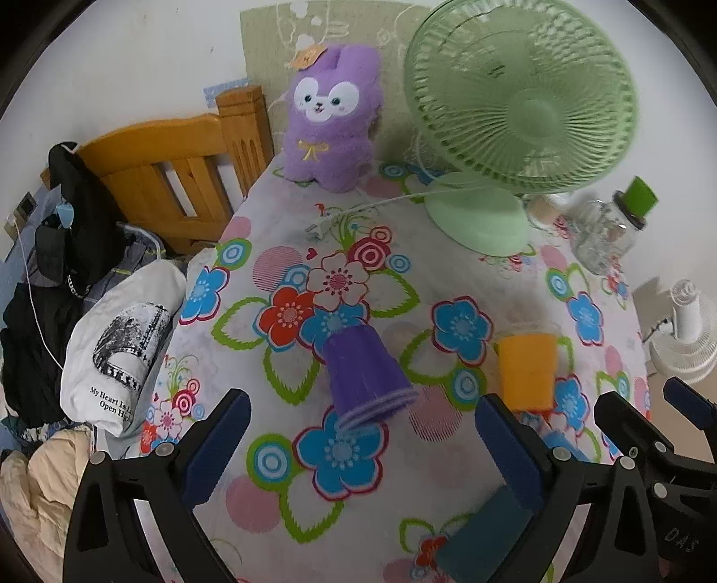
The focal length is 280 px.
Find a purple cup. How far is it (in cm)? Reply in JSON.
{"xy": [369, 385], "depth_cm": 19.2}
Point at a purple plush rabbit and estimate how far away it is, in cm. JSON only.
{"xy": [334, 97], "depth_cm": 27.1}
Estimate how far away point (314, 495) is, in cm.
20.9
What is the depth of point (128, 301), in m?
0.395
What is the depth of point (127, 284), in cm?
43.0
